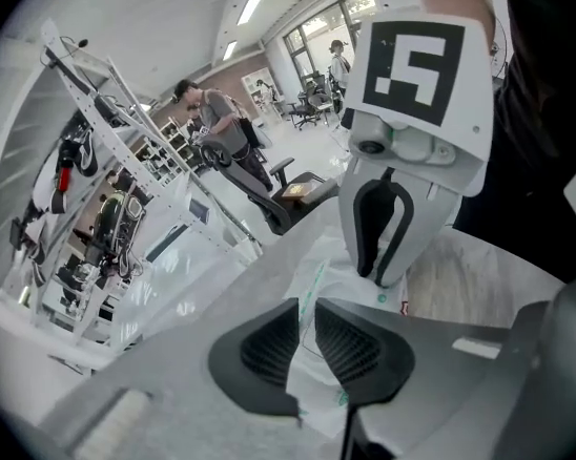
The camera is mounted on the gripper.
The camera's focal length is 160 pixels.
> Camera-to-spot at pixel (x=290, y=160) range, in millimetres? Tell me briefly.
1301 mm.
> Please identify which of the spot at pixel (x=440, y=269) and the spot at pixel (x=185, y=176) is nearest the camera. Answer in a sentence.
It's the spot at pixel (x=440, y=269).
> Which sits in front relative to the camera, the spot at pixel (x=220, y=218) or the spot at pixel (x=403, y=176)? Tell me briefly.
Going with the spot at pixel (x=403, y=176).
